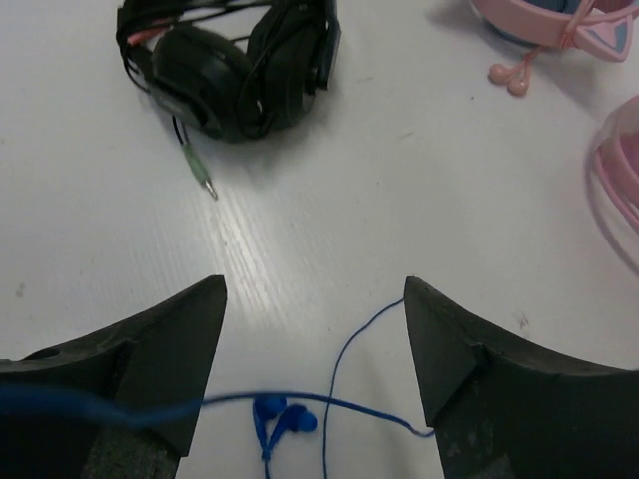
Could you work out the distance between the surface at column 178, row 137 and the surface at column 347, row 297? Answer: 0.173 m
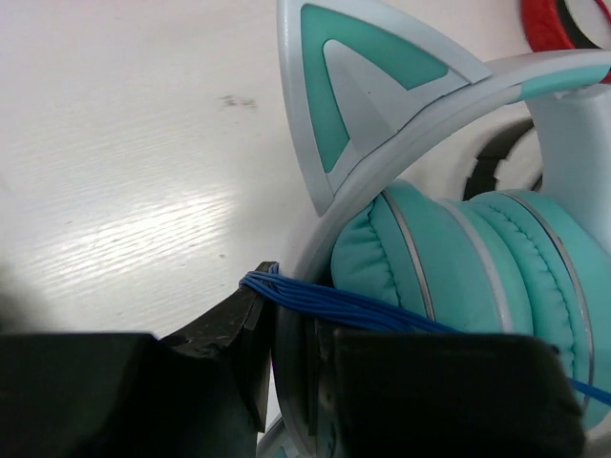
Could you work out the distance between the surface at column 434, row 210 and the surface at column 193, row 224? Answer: 0.218 m
